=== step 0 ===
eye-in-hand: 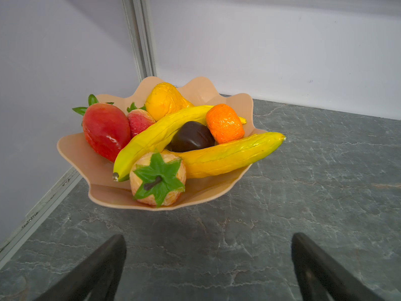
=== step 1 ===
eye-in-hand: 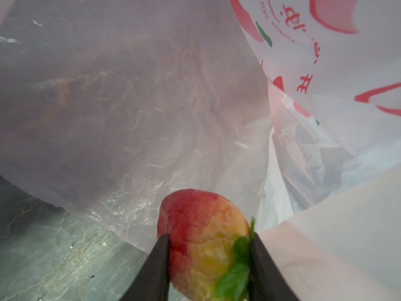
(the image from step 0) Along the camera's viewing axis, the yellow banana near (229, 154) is 17.2 cm out.
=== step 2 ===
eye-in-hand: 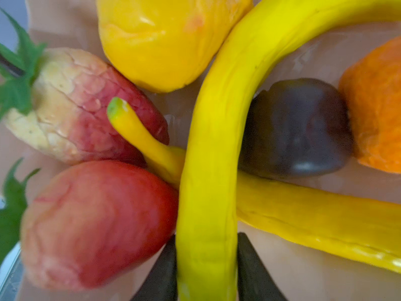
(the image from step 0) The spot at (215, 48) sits 37.8 cm from the camera.
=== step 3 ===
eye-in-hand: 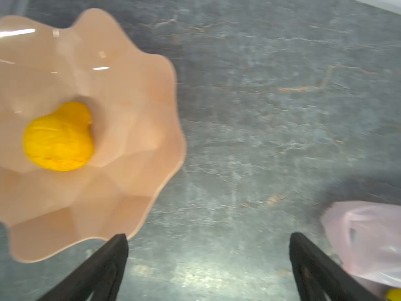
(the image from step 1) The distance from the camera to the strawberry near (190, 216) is 8.3 cm.
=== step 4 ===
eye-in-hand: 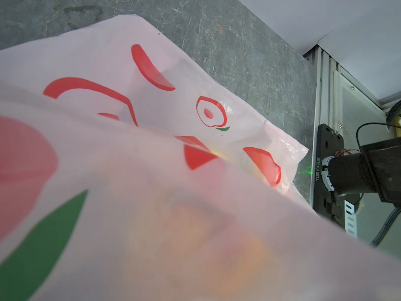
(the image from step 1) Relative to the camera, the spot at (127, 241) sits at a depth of 15.9 cm.
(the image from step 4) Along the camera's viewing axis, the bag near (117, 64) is 20.7 cm out.
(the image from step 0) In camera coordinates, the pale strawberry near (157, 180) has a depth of 13.2 cm.
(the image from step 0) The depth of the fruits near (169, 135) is 22.5 cm.
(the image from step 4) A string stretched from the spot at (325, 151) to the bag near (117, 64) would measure 37.8 cm.
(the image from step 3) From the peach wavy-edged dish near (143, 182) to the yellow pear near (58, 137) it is 10.3 cm.
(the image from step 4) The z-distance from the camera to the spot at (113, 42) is 21.3 cm.
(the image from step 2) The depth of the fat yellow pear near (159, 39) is 6.9 cm.
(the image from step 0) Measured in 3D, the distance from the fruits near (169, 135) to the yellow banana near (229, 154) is 9.1 cm.
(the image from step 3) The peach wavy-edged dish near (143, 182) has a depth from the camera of 21.7 cm.
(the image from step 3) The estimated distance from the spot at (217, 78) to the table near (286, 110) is 12.2 cm.
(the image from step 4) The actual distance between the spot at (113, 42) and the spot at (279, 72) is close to 29.8 cm.
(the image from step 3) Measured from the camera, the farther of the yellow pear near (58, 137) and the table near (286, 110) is the table.
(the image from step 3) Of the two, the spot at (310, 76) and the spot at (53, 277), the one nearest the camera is the spot at (53, 277).
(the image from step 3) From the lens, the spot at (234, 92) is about 26.9 cm away.
